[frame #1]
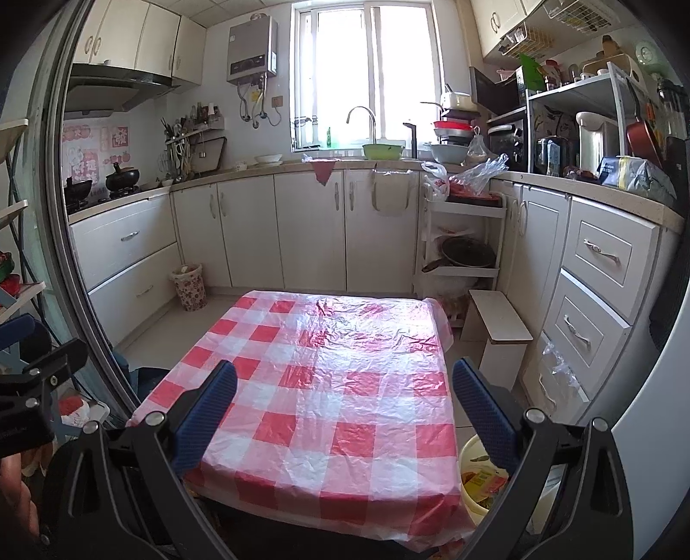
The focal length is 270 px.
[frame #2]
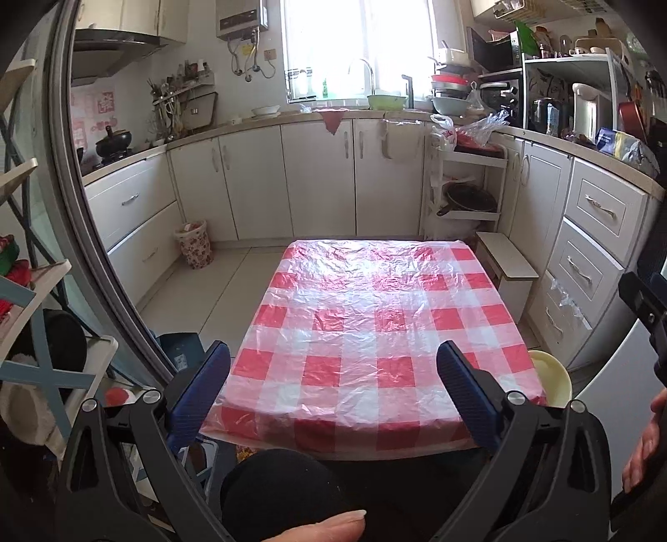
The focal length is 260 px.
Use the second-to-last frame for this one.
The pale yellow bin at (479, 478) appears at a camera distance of 48.4 centimetres.
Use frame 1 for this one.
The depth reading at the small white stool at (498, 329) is 81.0 centimetres.
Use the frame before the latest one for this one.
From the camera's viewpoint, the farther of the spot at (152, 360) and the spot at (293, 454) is the spot at (152, 360).
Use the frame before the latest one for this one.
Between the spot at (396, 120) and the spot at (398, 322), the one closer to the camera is the spot at (398, 322).
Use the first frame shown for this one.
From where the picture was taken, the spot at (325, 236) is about 140.4 centimetres away.
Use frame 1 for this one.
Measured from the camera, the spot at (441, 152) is 115.7 centimetres away.
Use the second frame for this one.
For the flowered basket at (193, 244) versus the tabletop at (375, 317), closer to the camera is the tabletop.
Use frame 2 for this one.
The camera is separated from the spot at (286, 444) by 29.8 centimetres.
